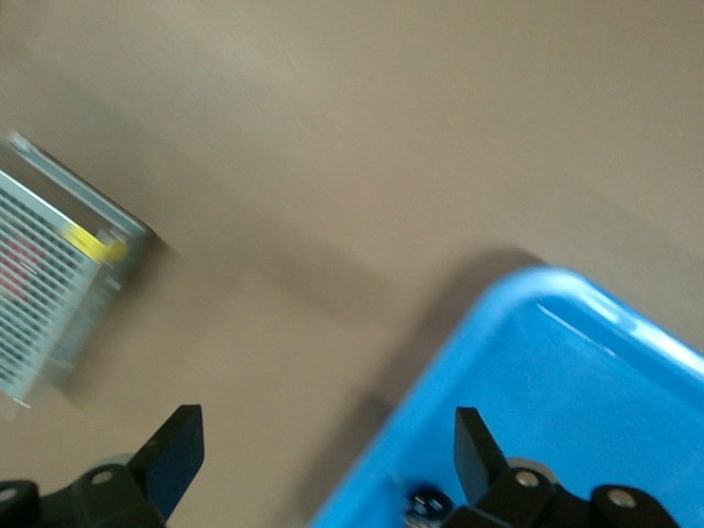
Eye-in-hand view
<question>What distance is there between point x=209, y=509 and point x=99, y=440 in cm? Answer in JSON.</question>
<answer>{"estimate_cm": 8.6}</answer>
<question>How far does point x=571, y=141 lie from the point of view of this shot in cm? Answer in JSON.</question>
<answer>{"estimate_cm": 22.1}</answer>
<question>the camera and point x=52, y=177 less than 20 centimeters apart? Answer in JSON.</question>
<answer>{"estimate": false}</answer>
